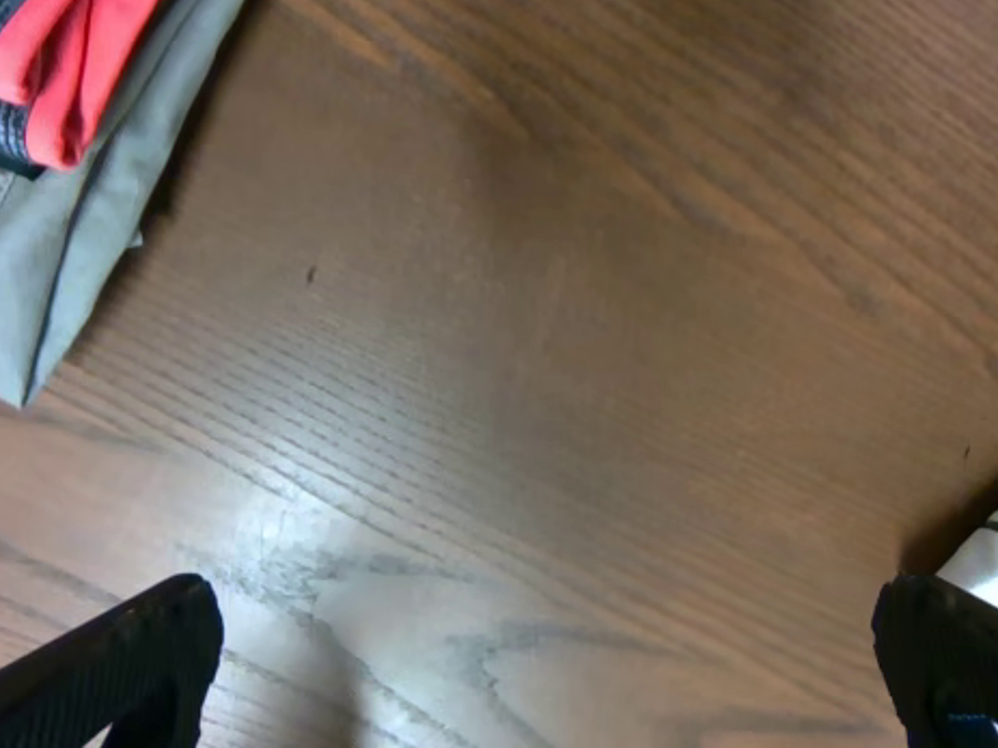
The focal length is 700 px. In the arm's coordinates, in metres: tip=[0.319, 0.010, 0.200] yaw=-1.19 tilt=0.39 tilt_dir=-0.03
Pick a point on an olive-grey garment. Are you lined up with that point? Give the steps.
Olive-grey garment: pixel (5, 253)
Where the gripper would land: (468, 390)
Gap right in the image ≈ -0.156 m
Gap up in the image ≈ 0.054 m
Image right, in the arm's axes = (cos(yaw), sin(yaw)) = (cos(-1.19), sin(-1.19)) = (0.372, -0.928)
Image up, in the arm's axes = (-sin(yaw), cos(yaw)) = (0.928, 0.372)
Move = gap right * image right + gap up * image up = -0.156 * (0.372, -0.928) + 0.054 * (0.928, 0.372) = (-0.008, 0.165) m
Target = tip + move = (0.319, 0.010) + (-0.008, 0.165) = (0.311, 0.175) m
Distance to move = sqrt((-0.008)^2 + 0.165^2) = 0.165 m
Lined up (within 0.02 m)? 0.165 >= 0.02, so no
